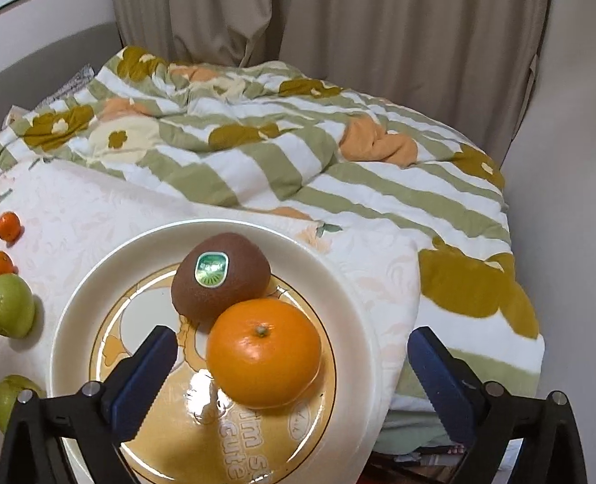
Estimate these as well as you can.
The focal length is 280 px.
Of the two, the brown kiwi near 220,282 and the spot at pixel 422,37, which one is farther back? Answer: spot at pixel 422,37
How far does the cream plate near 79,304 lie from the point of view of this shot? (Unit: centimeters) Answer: 13.7
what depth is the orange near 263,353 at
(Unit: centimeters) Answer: 11.3
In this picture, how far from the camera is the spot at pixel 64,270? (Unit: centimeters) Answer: 18.2
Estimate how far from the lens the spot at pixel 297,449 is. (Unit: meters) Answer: 0.119
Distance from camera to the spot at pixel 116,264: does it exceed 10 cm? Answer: yes
